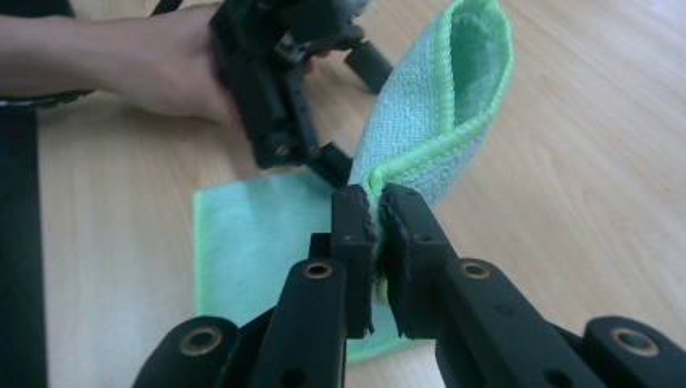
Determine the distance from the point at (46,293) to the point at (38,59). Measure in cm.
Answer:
Somewhere around 14.3 cm.
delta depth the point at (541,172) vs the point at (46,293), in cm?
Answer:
Roughly 3.9 cm farther from the camera.
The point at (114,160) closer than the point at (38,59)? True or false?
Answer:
False.
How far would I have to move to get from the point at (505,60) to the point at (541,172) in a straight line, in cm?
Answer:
My estimate is 15.4 cm.
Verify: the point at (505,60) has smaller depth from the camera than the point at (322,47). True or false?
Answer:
True.
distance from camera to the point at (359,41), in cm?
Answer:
It's about 25.1 cm away.
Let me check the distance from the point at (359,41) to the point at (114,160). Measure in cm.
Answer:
Around 19.8 cm, point to point.
